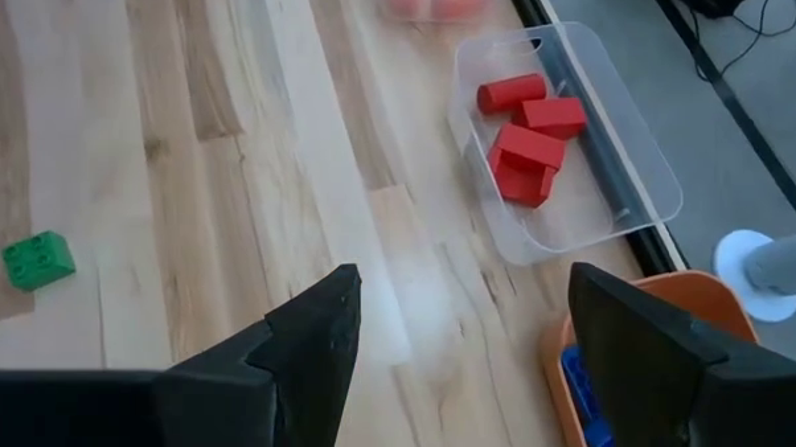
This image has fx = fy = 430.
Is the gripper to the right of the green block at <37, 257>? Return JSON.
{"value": true}

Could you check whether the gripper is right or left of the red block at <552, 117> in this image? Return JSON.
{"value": "left"}

